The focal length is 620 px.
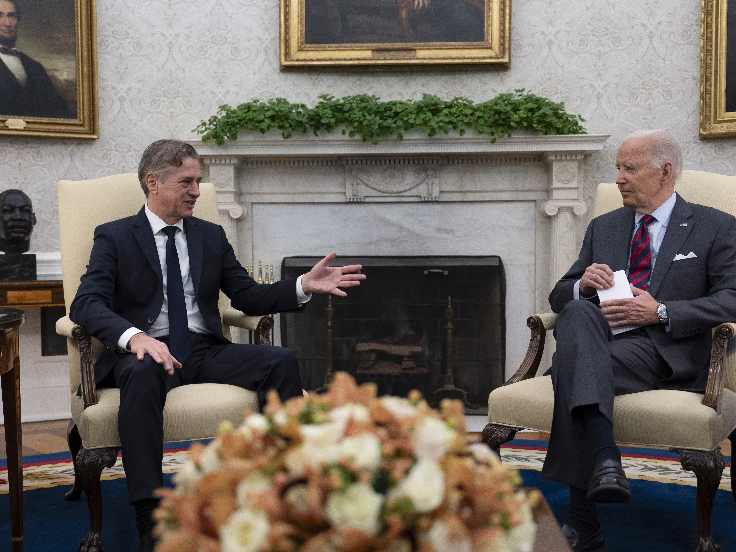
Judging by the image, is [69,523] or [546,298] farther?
[546,298]

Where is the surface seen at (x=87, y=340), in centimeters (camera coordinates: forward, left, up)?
(198, 90, -21)

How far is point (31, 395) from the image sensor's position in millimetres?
3760

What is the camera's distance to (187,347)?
2.17m

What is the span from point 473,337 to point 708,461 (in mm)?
2163

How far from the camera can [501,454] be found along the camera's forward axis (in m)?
3.12

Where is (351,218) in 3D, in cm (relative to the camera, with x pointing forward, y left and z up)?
(395, 10, 37)

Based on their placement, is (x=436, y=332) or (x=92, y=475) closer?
(x=92, y=475)

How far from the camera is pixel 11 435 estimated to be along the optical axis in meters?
1.98

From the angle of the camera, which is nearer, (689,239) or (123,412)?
(123,412)

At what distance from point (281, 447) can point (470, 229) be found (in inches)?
132

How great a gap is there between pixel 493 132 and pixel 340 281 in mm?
1778

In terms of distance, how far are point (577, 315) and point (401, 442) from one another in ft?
4.86

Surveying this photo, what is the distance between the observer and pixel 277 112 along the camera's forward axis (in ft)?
11.7

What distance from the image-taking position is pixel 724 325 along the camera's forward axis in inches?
76.5

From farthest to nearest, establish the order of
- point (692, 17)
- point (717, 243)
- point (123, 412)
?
point (692, 17) → point (717, 243) → point (123, 412)

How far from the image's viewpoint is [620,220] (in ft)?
7.90

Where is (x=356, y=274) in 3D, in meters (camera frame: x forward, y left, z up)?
(2.99, 0.06, 0.01)

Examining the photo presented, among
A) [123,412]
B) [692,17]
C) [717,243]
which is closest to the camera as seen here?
[123,412]

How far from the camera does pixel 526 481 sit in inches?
104

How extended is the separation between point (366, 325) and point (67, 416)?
1.93 meters

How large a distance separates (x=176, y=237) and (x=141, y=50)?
219 centimetres

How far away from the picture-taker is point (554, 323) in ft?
7.91
